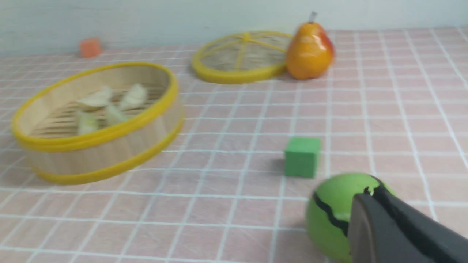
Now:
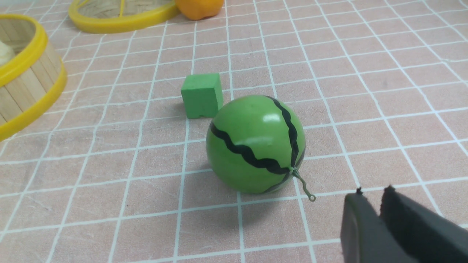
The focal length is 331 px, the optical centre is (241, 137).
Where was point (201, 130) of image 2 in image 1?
[295, 188]
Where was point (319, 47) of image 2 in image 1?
[423, 120]
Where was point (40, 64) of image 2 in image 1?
[168, 110]
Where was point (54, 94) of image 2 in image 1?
[173, 135]
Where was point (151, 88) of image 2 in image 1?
[253, 140]
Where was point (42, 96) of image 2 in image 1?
[163, 136]
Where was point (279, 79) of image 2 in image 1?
[377, 148]
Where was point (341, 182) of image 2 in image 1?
out of view
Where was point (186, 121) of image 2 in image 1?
[282, 177]
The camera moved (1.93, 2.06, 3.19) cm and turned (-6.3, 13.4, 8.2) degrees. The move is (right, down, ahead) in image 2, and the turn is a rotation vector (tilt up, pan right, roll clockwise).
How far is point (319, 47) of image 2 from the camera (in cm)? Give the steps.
Same point in image 1: (423, 120)
Lens distortion: small
Without the rotation = (423, 120) rotated by (6.3, -13.4, -8.2) degrees = (328, 68)
Shift in y = 68 − 47 = 21 px
Pixels from centre = 68 − 137 = -69 px
Depth = (focal length × move down − pixels from centre × move ahead) / shift = (331 × 2.06 − (-69) × 3.19) / 21 = (681.86 − (-220.11)) / 21 = 901.97 / 21 = 43.0 cm
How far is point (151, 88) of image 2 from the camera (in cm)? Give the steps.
Same point in image 1: (253, 140)
Lens distortion: small
Without the rotation = (253, 140) rotated by (6.3, -13.4, -8.2) degrees = (172, 107)
Shift in x = 172 − 151 = 21 px
Pixels from centre = 172 − 241 = -69 px
Depth = (focal length × move right − pixels from centre × move ahead) / shift = (331 × 1.93 − (-69) × 3.19) / 21 = (638.83 − (-220.11)) / 21 = 858.94 / 21 = 40.9 cm
